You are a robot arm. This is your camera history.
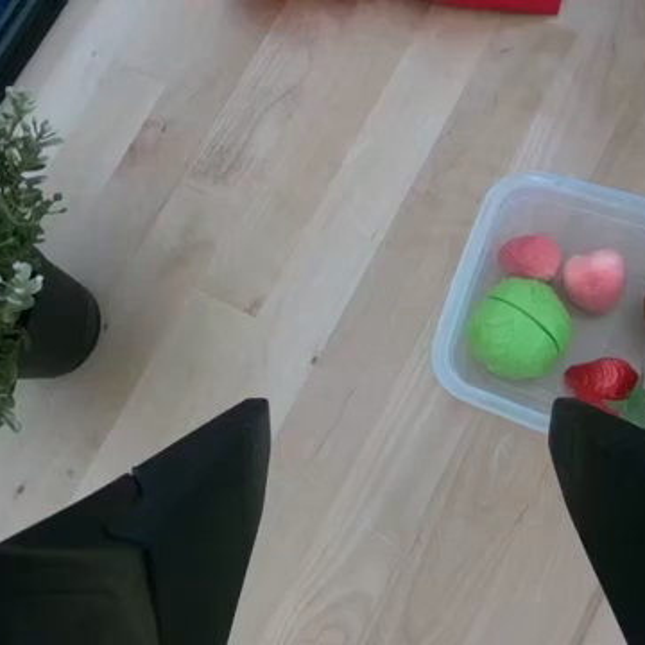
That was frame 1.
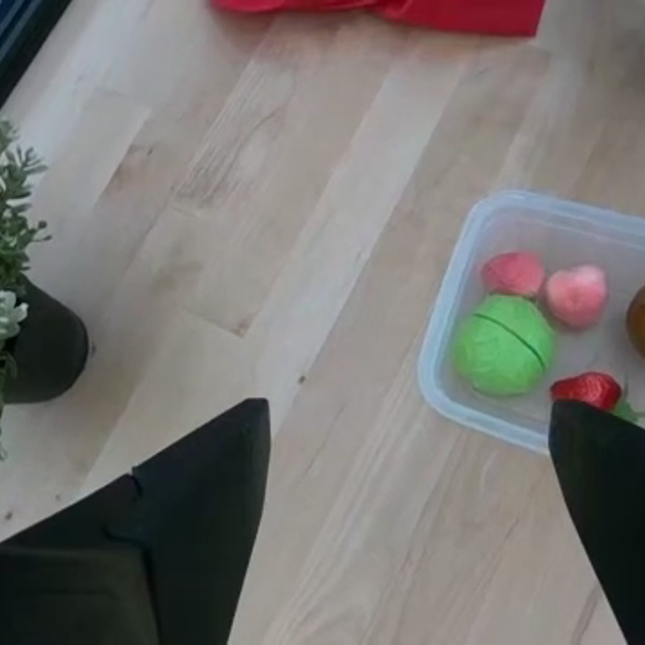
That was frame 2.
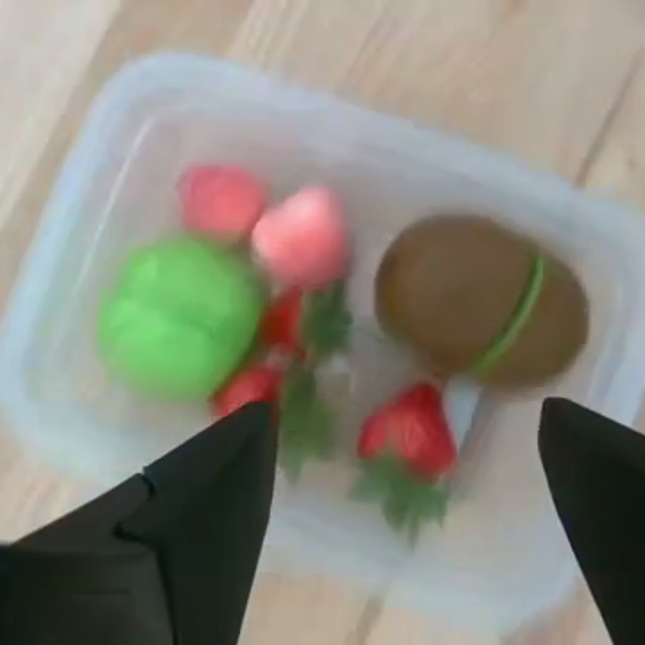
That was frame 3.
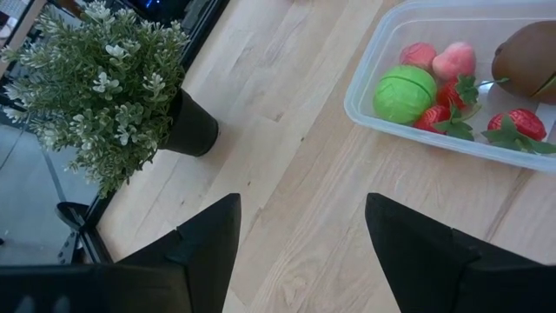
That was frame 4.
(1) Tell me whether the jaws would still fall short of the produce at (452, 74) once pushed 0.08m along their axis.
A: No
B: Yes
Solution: B
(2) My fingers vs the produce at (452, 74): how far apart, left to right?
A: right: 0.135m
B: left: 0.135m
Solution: A
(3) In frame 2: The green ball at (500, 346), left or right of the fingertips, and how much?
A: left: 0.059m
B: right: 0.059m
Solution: B
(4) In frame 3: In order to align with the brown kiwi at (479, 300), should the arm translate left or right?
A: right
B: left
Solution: A
